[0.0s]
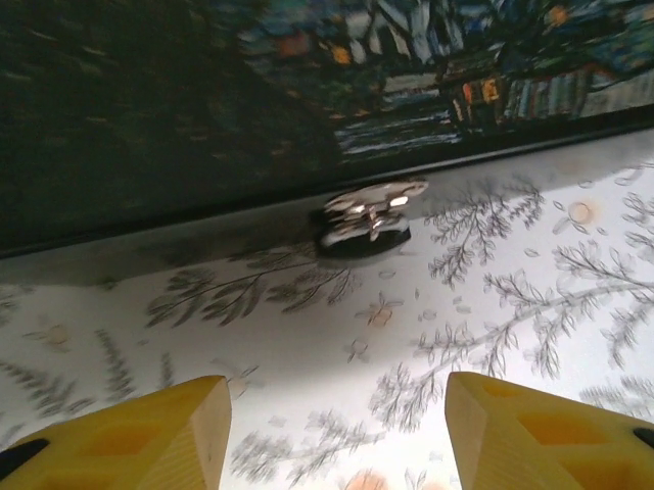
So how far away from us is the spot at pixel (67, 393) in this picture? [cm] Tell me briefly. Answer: Close to 15.5 centimeters.
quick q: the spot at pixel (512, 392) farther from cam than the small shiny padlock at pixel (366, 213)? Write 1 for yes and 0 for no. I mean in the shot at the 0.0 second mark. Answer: 0
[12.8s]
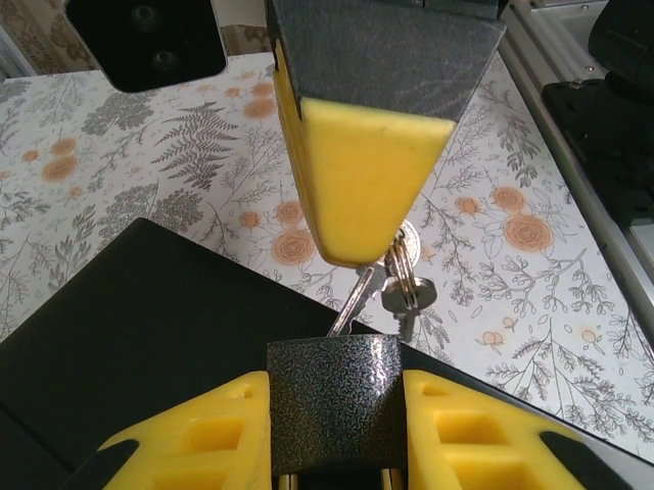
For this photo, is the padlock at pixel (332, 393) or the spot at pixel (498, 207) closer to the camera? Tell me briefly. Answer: The closer one is the padlock at pixel (332, 393).
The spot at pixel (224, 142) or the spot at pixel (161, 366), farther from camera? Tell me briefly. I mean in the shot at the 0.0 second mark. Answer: Probably the spot at pixel (161, 366).
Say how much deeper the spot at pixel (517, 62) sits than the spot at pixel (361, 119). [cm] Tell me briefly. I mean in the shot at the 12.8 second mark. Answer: My estimate is 40.6 centimeters.
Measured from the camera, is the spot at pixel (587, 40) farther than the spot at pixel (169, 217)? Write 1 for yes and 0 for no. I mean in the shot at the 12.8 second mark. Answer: 1
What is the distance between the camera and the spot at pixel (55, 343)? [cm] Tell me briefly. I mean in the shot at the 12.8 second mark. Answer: About 11.7 centimeters.
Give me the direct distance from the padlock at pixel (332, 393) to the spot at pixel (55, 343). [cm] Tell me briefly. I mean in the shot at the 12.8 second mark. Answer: ~8.8 centimeters
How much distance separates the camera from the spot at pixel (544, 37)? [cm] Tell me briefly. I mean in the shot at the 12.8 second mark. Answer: Estimated at 51.4 centimeters.
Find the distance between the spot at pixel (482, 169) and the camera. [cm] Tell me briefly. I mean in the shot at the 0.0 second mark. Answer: About 9.1 centimeters.
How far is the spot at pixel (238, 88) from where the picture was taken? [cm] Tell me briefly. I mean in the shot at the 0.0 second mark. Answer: 8.1 centimeters or so.
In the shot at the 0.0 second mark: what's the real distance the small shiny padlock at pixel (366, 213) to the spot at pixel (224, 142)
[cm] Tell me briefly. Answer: I'd say 4.0 centimeters.
